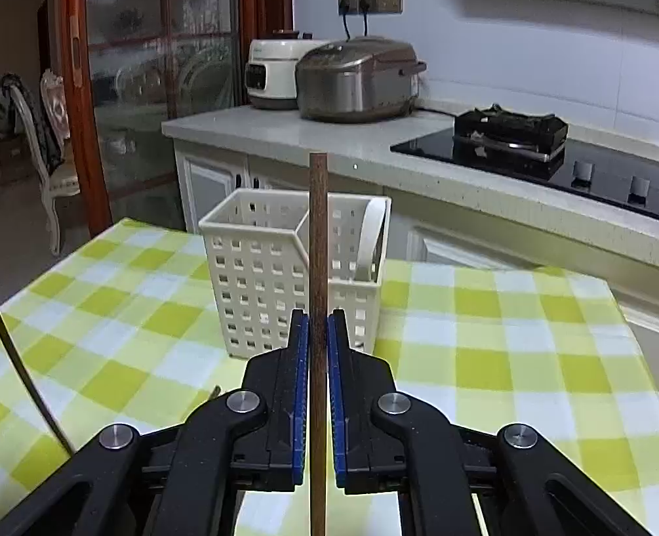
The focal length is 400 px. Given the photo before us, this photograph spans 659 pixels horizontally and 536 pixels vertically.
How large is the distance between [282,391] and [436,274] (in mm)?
465

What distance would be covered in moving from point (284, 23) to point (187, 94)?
0.465 meters

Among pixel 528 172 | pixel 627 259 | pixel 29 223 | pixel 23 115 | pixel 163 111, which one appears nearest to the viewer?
pixel 627 259

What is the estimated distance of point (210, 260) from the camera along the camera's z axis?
1.097ft

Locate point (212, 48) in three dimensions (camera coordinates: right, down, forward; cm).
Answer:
(-44.0, -81.9, 132.4)

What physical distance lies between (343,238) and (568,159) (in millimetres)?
572

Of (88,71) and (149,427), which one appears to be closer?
(149,427)

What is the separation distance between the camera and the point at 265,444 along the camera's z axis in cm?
7.5

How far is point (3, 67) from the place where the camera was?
3.313 m

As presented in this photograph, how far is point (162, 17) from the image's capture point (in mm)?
1104

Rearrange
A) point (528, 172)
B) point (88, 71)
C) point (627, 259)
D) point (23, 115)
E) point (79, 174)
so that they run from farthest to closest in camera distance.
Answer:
point (23, 115) → point (79, 174) → point (88, 71) → point (528, 172) → point (627, 259)

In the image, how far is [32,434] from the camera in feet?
0.908

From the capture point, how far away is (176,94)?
128.3cm

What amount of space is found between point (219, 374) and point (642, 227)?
545 mm

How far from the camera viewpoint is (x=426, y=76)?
112.7 cm

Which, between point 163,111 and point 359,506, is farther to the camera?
point 163,111

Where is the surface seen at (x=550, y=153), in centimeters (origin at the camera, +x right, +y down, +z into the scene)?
(42.0, -20.4, 66.2)

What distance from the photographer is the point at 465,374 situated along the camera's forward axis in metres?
0.371

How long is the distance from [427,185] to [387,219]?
29.3cm

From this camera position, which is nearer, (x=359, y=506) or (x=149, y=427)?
(x=359, y=506)

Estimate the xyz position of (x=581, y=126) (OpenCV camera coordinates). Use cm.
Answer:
(66.6, -34.9, 86.7)

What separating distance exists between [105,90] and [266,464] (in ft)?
4.431

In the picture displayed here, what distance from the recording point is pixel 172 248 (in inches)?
23.48
